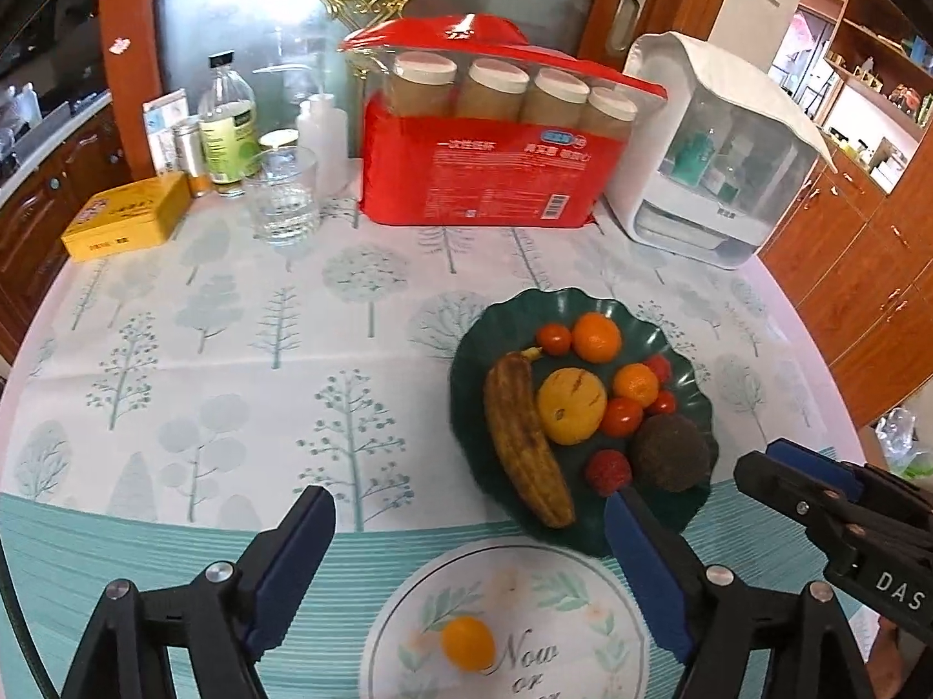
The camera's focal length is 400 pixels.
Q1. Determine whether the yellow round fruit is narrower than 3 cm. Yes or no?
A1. no

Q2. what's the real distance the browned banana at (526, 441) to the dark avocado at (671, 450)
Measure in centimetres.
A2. 10.9 cm

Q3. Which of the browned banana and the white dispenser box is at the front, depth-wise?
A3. the browned banana

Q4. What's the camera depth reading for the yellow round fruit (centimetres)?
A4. 26.2 cm

